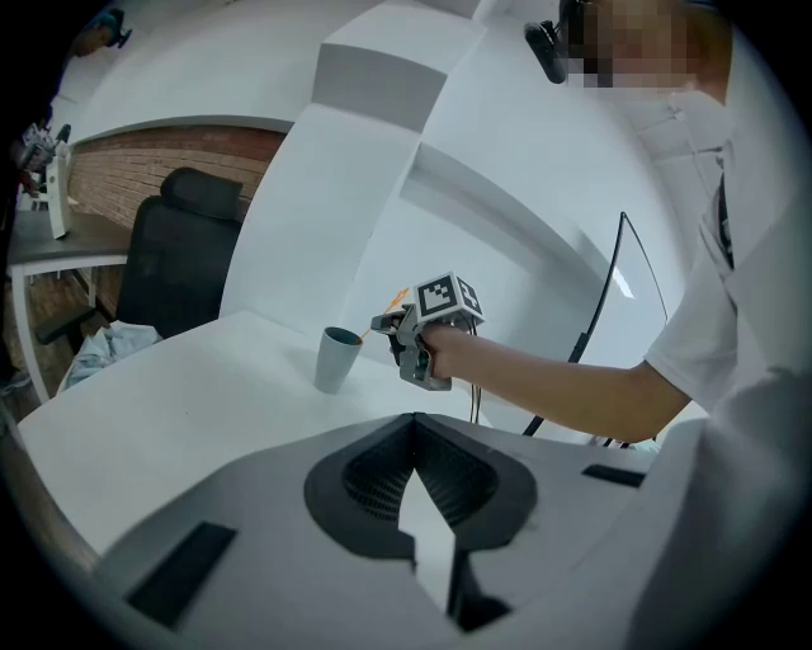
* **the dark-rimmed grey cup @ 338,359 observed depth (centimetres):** 34
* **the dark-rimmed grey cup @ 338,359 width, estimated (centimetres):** 7
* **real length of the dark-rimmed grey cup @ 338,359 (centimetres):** 13
